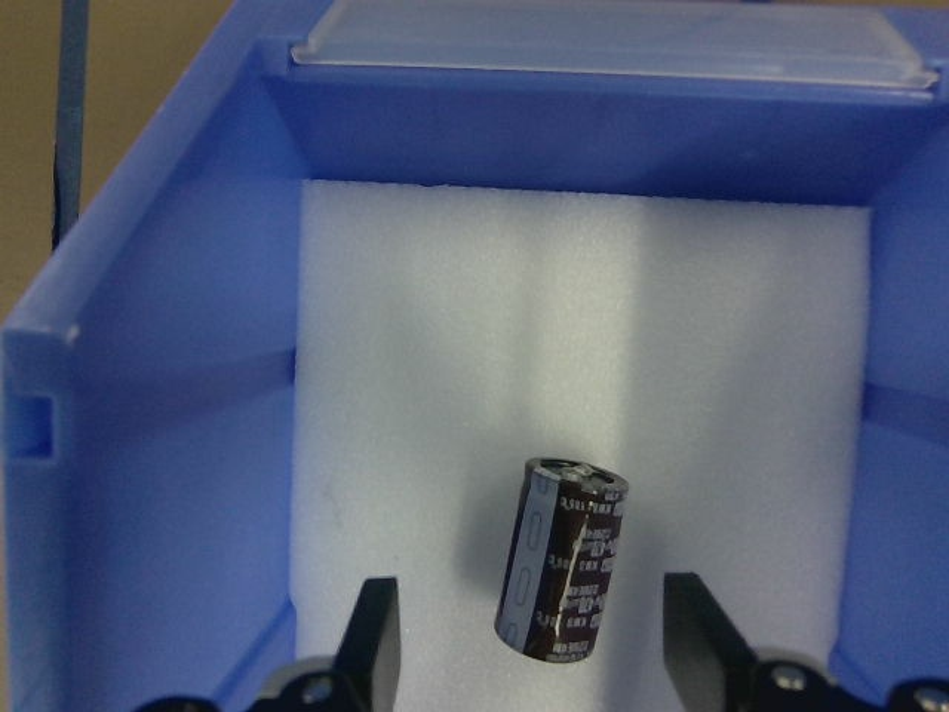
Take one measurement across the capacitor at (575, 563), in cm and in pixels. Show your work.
Actual size ≈ 3.0 cm
Endpoints: (510, 551), (612, 571)
Size in the image = √((612 − 510)² + (571 − 551)²) = 104 px
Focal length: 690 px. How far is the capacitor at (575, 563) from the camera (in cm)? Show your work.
Depth = focal length × actual size / size in the image = 690 × 3.0 / 104 = 19.9 cm
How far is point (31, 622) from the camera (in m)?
0.122
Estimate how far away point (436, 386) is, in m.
0.229
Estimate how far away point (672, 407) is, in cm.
22.5
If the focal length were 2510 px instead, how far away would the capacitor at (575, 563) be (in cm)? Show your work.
Depth = focal length × actual size / size in the image = 2510 × 3.0 / 104 = 72.4 cm
